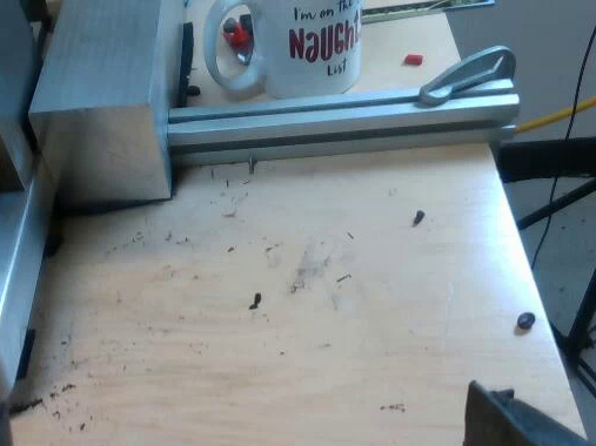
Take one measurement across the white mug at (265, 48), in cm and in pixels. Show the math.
True size ~ 11.4 cm
Edge pixels: (205, 48), (360, 48)
Size in pixels = 360 - 205 = 155 px
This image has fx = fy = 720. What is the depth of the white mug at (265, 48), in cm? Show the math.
Depth = focal length * true size / size in pixels = 720 * 11.4 / 155 = 53.0 cm
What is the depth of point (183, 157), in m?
0.51
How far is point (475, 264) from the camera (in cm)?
42.8
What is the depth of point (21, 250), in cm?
41.2
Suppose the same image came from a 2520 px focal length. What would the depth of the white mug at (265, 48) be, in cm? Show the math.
Depth = focal length * true size / size in pixels = 2520 * 11.4 / 155 = 185.3 cm
